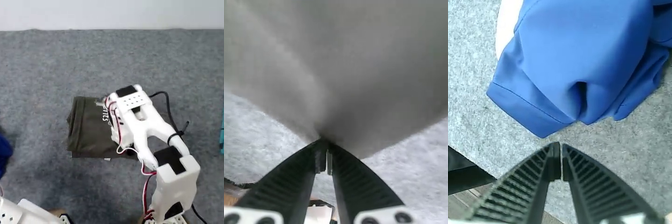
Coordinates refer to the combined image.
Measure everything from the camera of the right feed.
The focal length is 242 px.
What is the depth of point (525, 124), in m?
0.235
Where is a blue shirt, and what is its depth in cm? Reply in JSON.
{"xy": [586, 49], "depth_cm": 15.0}
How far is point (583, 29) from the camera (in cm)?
15.0
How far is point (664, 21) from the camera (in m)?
0.168
